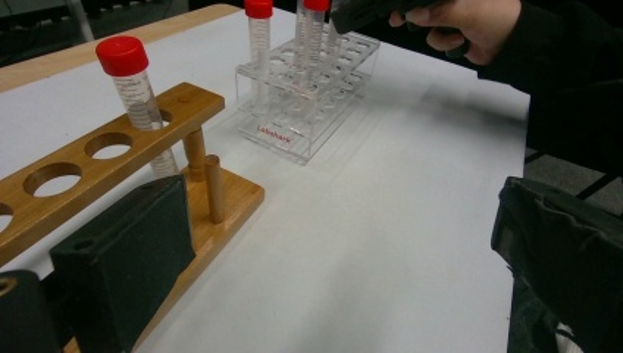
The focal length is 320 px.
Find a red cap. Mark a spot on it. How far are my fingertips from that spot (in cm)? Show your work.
Where the fingertips would meet: at (338, 198), depth ≈ 11.4 cm
Red cap: at (119, 50), depth ≈ 14.8 cm
Forward = object depth − fingertip depth = 14.8 − 11.4 = 3.4 cm
Right of the fingertips ≈ -9.9 cm
Down from the fingertips ≈ -6.6 cm
Distance = √(forward² + right² + down²) = √(3.4² + (-9.9)² + (-6.6)²) = 12.4 cm
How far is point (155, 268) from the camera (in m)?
0.072
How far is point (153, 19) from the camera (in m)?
2.025
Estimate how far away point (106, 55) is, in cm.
14.5
